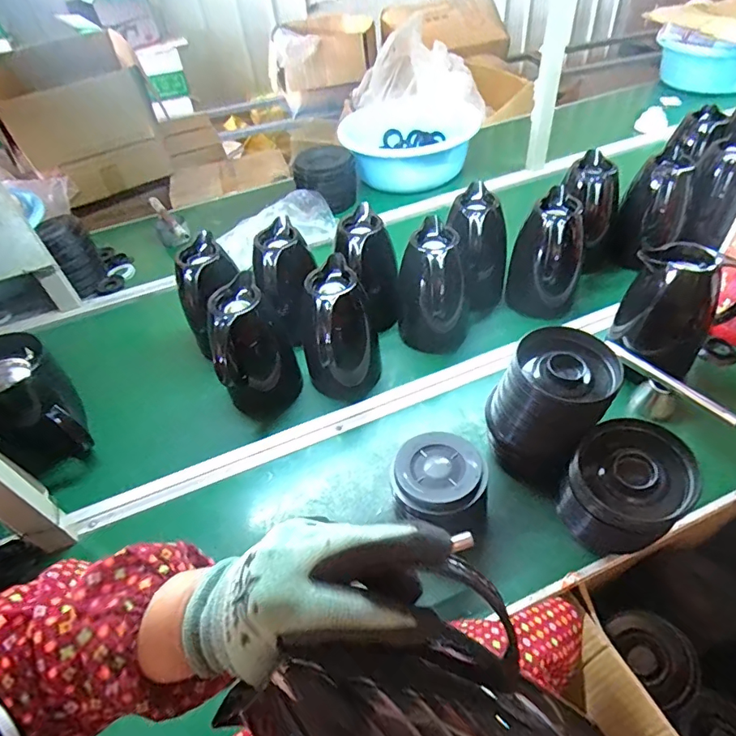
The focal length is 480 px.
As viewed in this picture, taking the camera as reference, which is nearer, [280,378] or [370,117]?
[280,378]

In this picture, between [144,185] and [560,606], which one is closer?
[560,606]

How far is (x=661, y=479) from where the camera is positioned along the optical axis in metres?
0.530

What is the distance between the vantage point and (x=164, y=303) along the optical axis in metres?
1.002

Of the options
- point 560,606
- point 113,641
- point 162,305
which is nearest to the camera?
point 113,641

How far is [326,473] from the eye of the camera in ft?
2.371

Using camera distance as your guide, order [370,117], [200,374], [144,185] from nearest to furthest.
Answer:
[200,374]
[370,117]
[144,185]

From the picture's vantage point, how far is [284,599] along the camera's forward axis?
23.8cm

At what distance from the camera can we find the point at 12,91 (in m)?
1.268

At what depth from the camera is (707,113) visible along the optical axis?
3.329 feet

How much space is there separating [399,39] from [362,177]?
100.2 cm

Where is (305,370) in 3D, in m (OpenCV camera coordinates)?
(-0.109, 0.005, 0.828)

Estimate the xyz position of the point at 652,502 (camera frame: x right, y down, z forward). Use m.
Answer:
(0.320, 0.151, 0.538)

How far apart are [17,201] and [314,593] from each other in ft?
4.019

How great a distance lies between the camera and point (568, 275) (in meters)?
0.862

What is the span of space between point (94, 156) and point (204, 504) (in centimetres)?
129.5

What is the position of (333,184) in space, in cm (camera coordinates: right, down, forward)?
(-8.8, -46.8, 122.1)

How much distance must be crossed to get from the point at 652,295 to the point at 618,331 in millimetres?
82

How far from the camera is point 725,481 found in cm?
65.9

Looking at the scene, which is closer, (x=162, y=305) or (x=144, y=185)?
(x=162, y=305)

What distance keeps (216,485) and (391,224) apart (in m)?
0.749

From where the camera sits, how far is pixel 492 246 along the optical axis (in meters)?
0.890

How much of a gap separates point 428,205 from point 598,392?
2.695ft
